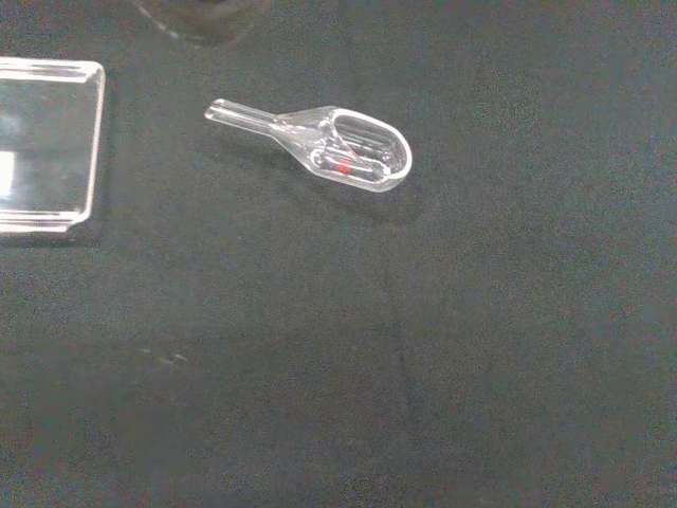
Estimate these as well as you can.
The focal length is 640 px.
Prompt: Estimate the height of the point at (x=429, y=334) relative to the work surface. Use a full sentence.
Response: Relative to the work surface, the height of the point at (x=429, y=334) is 0.0 inches.

